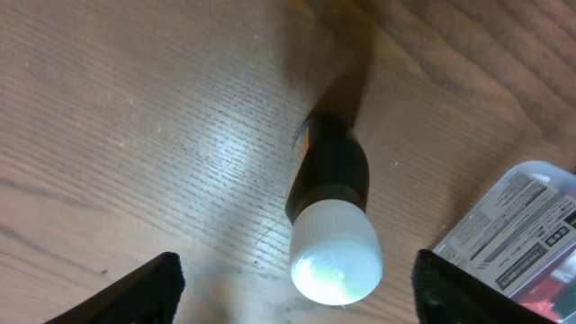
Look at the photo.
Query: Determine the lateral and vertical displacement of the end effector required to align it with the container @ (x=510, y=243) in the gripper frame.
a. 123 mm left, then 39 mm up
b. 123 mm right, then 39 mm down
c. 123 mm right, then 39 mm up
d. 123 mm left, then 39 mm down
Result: b. 123 mm right, then 39 mm down
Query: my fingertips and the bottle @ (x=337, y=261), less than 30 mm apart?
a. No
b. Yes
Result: b. Yes
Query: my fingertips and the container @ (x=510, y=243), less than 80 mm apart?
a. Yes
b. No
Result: b. No
